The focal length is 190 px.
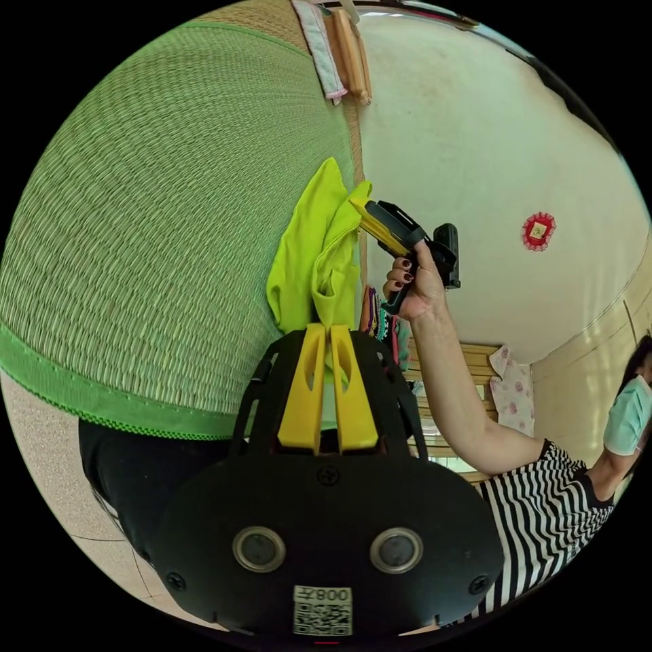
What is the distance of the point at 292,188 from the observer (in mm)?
201

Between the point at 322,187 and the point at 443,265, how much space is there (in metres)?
0.233

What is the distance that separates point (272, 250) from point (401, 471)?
7.88 inches

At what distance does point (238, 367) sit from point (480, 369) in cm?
255.9

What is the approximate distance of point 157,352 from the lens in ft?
0.243

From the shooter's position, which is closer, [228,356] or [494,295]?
[228,356]

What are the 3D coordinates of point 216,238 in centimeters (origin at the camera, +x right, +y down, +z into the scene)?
(-7.6, -6.3, 10.7)

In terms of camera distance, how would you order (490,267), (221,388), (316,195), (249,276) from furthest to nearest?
(490,267), (316,195), (249,276), (221,388)

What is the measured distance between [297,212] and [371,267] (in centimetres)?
127.3

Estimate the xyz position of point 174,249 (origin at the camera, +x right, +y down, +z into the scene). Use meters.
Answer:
(-0.084, -0.045, 0.078)

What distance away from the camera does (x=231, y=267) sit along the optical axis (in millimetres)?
127

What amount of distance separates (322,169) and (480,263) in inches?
53.32

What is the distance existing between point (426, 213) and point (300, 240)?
1057mm

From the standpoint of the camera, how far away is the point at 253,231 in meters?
0.146

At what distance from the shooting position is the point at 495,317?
57.97 inches

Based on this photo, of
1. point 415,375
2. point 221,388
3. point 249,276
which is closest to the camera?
point 221,388

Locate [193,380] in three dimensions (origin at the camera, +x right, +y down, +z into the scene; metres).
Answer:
(-0.081, 0.029, 0.097)

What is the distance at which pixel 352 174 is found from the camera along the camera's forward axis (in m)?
0.541

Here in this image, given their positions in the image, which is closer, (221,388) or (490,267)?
(221,388)

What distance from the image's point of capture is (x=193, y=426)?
0.092 metres

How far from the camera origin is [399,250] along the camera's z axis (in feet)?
0.824

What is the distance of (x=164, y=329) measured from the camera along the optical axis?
78 millimetres
